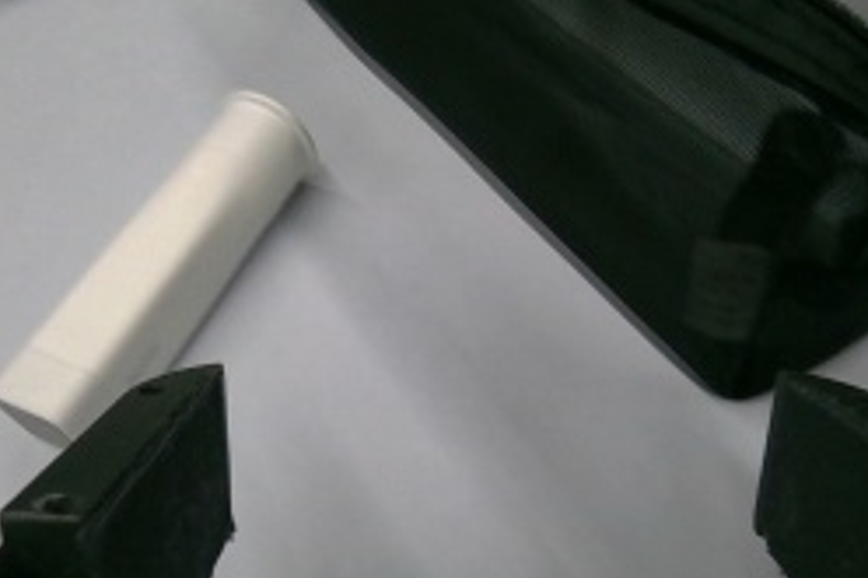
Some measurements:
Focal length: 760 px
Toward the white plastic tube, the pouch must move in the image in this vertical direction: down.
The horizontal direction the pouch must move in the image to reach the white plastic tube is left.
